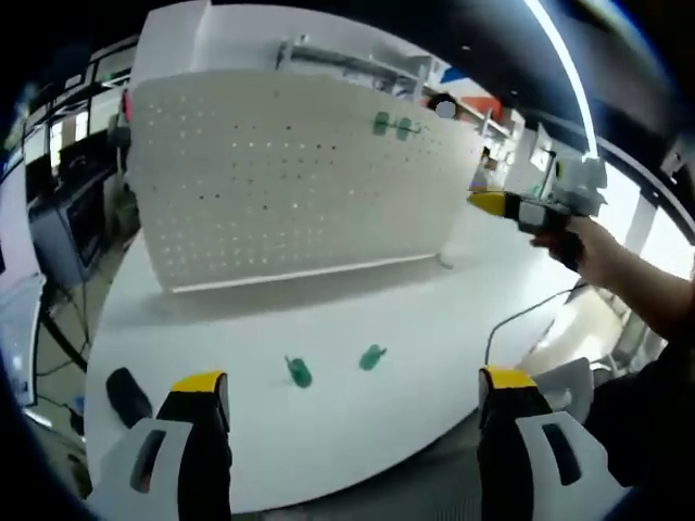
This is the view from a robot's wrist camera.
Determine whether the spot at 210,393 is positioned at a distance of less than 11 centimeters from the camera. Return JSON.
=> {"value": true}
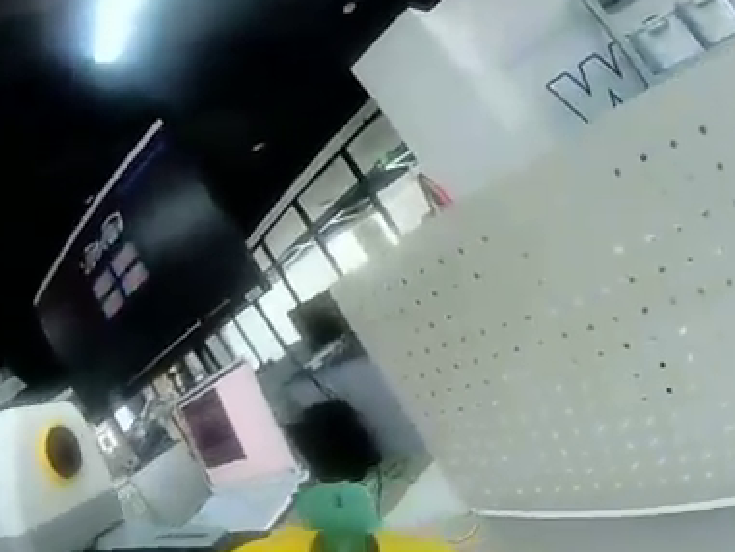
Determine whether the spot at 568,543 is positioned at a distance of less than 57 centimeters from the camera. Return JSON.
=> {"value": true}
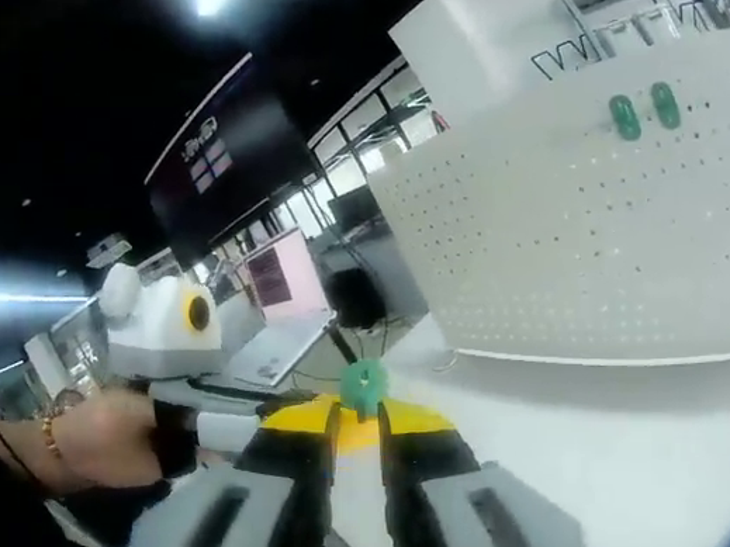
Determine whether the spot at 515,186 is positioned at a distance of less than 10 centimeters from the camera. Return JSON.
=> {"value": false}
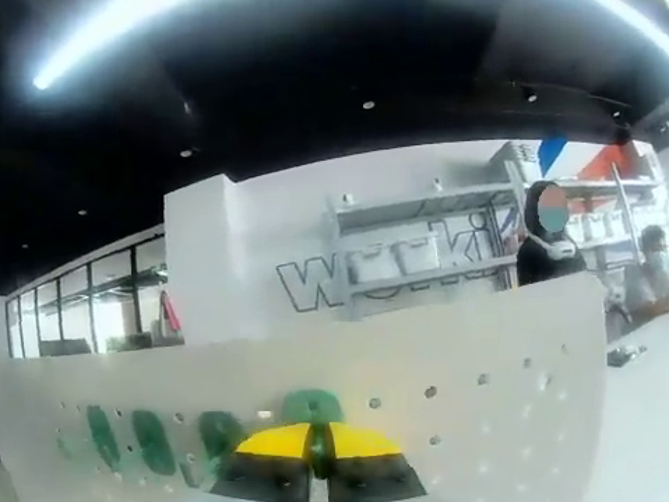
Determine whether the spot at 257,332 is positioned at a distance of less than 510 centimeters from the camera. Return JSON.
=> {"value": true}
